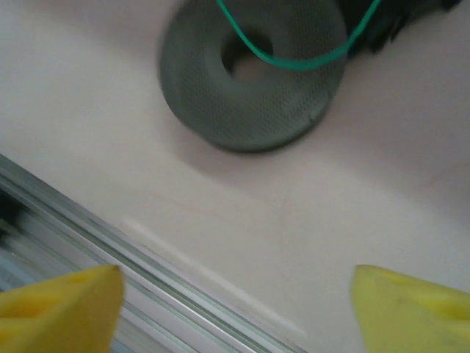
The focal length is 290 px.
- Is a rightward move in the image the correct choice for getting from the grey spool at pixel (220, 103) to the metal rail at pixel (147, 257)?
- no
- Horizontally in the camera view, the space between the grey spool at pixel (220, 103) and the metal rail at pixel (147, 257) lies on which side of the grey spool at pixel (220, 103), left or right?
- left
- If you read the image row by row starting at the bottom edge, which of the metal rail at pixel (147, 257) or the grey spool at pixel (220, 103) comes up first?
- the metal rail
